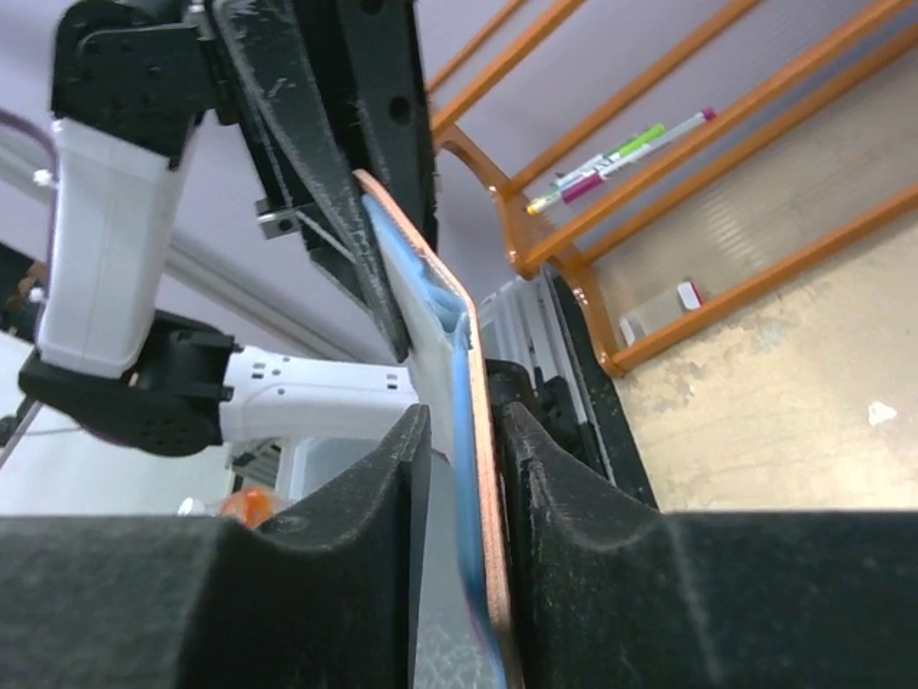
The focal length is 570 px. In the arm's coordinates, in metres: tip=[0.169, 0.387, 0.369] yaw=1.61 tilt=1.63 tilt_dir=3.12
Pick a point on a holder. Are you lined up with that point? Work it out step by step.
Holder: at (462, 359)
Going straight down, the gripper lands at: (464, 411)
Gap right in the image ≈ 0.018 m
Gap up in the image ≈ -0.006 m (measured parallel to the ground, though from here the point appears above the landing spot)
Image right, in the arm's axes = (cos(yaw), sin(yaw)) = (cos(1.61), sin(1.61)) = (-0.039, 0.999)
Image up, in the arm's axes = (-sin(yaw), cos(yaw)) = (-0.999, -0.039)
Move = gap right · image right + gap up · image up = 0.018 · (-0.039, 0.999) + (-0.006) · (-0.999, -0.039) = (0.005, 0.018) m
New position = tip + move = (0.169, 0.387) + (0.005, 0.018) = (0.174, 0.405) m
Length of the move = √(0.005² + 0.018²) = 0.019 m
Lined up (within 0.02 m)? 0.019 < 0.02, so yes
